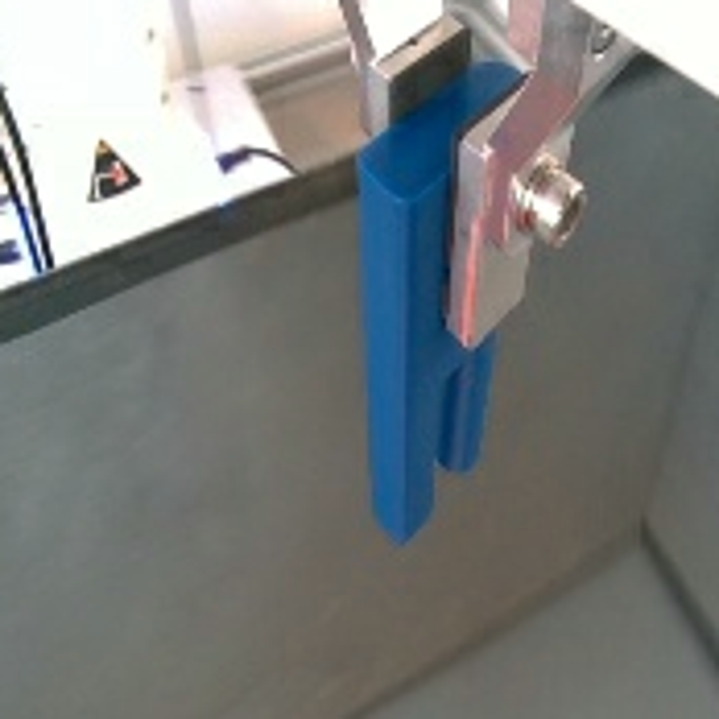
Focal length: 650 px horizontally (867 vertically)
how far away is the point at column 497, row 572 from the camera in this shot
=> 38.5 cm
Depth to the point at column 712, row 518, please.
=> 38.1 cm
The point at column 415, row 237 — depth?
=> 12.7 cm
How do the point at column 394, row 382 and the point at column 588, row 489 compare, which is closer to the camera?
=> the point at column 394, row 382
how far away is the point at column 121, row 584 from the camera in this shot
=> 32.7 cm
